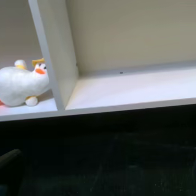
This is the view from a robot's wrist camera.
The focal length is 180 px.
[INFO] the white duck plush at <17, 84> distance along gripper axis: 22.2 cm
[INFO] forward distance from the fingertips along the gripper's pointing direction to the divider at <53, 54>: 21.2 cm
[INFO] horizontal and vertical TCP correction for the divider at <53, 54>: Left 9.4 cm and up 0.2 cm
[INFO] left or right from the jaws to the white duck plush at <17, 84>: Left
